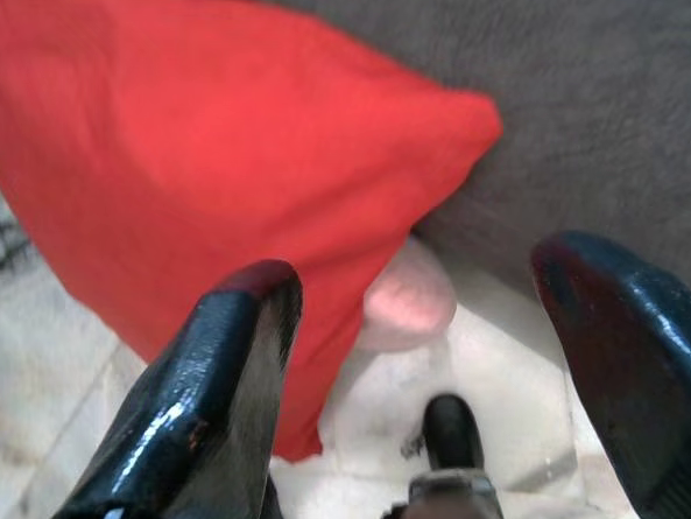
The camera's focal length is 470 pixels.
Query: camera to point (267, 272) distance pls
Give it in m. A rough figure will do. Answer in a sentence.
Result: The depth of point (267, 272) is 0.09 metres.
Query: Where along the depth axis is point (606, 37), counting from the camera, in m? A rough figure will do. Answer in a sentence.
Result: Measured from the camera, point (606, 37) is 0.24 metres away.
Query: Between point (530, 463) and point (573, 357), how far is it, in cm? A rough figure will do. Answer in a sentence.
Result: The estimated distance from point (530, 463) to point (573, 357) is 62 centimetres.
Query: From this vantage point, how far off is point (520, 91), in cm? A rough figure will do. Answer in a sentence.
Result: Measured from the camera, point (520, 91) is 25 centimetres away.
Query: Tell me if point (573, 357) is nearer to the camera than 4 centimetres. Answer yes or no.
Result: No.
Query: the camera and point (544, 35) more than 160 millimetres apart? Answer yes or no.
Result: Yes.
